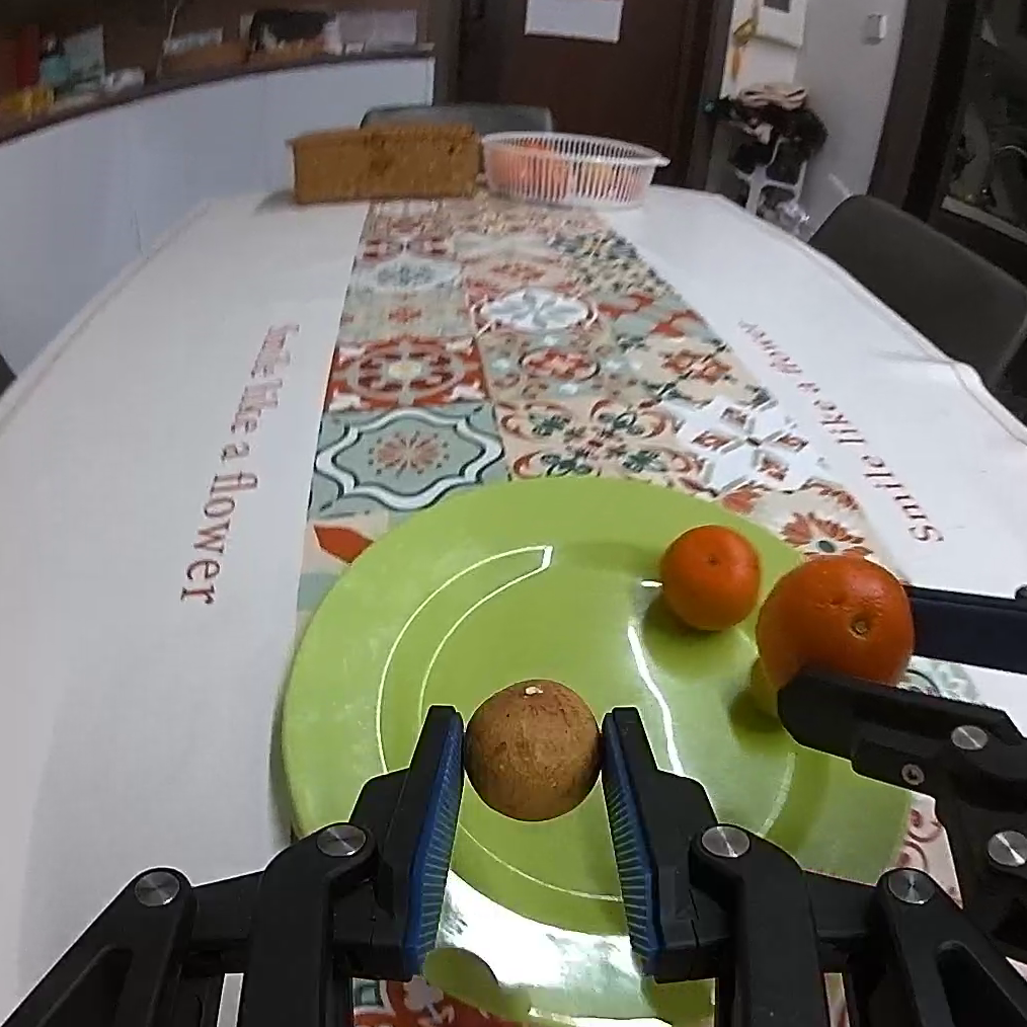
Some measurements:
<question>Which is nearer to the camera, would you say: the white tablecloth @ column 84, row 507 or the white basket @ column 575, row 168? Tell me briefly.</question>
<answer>The white tablecloth is closest.</answer>
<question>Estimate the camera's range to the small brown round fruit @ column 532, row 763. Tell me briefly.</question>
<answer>I'd estimate 109 millimeters.</answer>
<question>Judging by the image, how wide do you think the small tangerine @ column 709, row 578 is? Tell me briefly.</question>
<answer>Approximately 39 millimeters.</answer>
